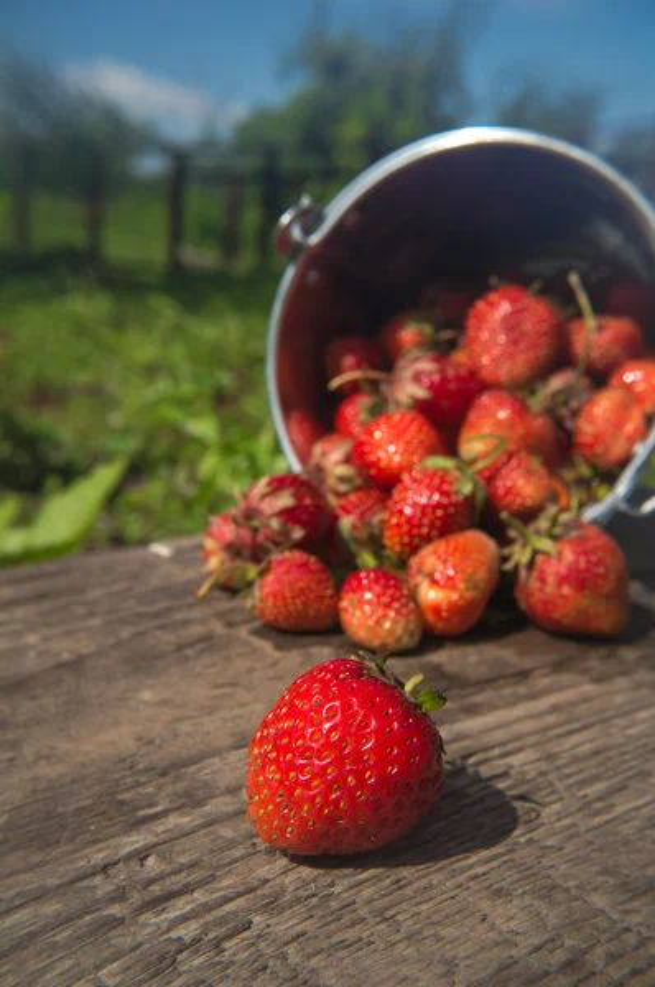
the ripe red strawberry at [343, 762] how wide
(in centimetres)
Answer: 3.2cm
